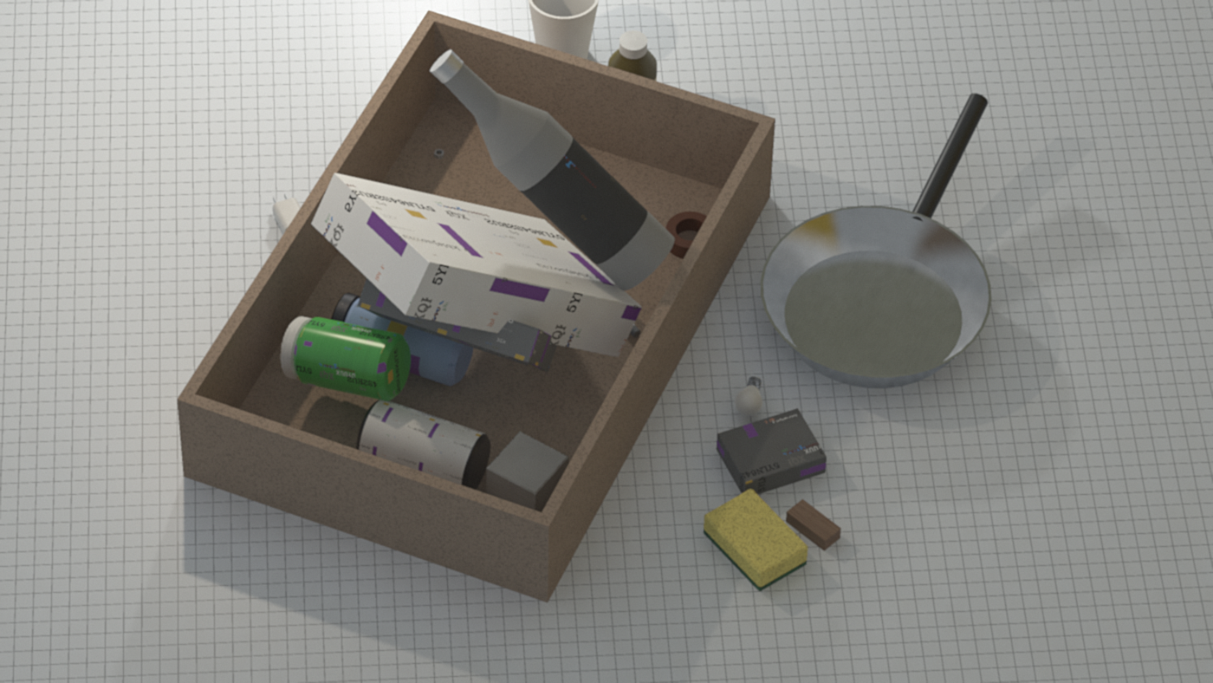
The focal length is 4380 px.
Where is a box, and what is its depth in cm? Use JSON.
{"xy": [771, 452], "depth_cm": 441.3}
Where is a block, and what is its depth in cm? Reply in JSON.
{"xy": [813, 524], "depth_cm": 436.6}
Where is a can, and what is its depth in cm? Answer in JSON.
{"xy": [424, 443], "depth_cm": 436.3}
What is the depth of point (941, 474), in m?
4.433
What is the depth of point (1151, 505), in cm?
441.1
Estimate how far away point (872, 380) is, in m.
4.474
